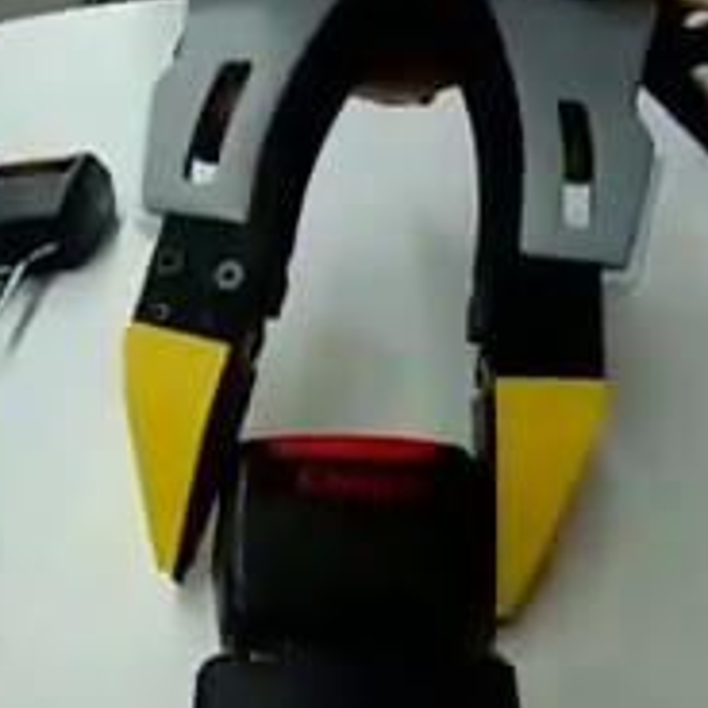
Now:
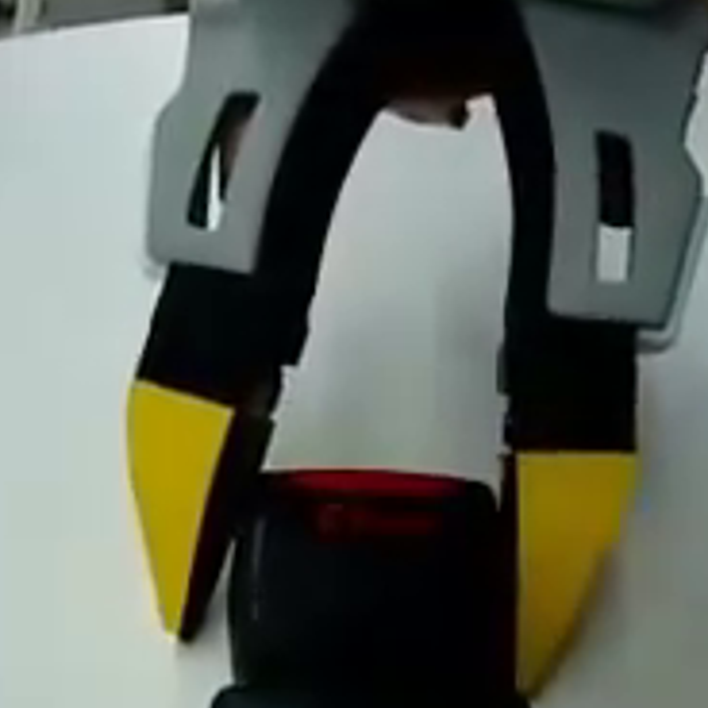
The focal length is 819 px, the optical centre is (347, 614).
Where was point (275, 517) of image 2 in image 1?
moved
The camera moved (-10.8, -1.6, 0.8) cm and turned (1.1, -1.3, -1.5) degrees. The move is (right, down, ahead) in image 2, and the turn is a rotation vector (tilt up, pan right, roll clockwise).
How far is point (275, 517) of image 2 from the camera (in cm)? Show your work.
In image 1: it moved, so can't triangulate
Estimated depth ≈ 15.0 cm
